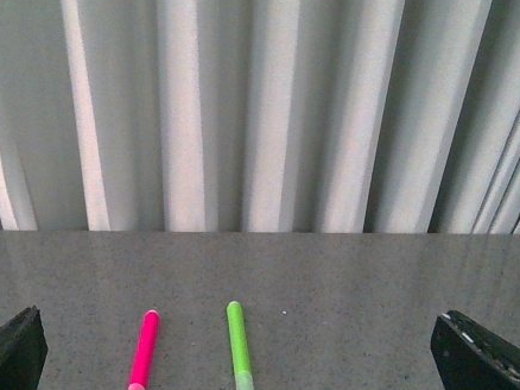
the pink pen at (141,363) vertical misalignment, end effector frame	0.265 metres down
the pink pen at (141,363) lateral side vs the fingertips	Left
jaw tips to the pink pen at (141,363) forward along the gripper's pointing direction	0.235 metres
